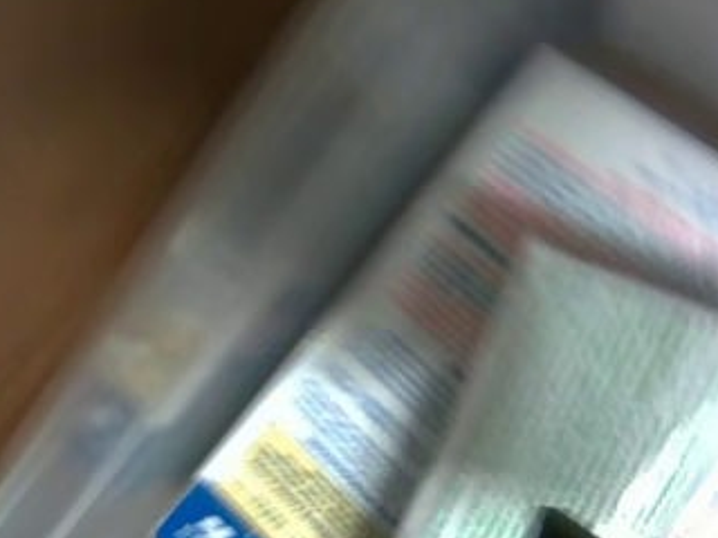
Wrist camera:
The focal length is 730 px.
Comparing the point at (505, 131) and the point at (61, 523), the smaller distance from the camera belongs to the point at (505, 131).
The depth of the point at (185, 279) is 9 inches.
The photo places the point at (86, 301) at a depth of 10 inches.
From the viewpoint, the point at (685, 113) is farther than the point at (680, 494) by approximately 2 inches.
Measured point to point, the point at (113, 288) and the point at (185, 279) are 1 inch apart.
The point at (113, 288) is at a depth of 10 inches.
